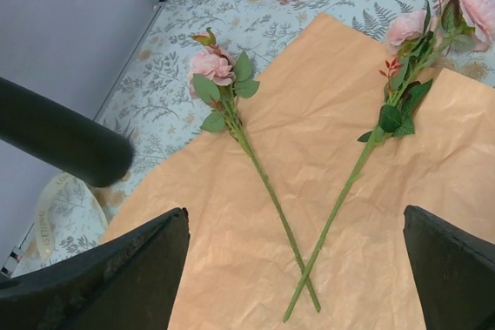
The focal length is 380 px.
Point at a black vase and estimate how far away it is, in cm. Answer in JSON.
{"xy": [21, 117], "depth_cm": 49.1}
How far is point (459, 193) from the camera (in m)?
0.376
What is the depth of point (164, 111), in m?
0.656
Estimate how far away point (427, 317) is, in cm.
12.3
